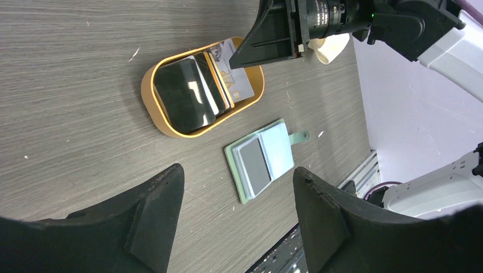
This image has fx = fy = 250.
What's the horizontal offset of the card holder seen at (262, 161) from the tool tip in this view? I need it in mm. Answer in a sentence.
Laterally, the card holder seen at (262, 161) lies away from the gripper tips by 40 mm to the right.
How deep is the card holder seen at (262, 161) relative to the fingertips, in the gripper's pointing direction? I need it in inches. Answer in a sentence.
The approach depth from the fingertips to the card holder seen at (262, 161) is about 6.5 in.
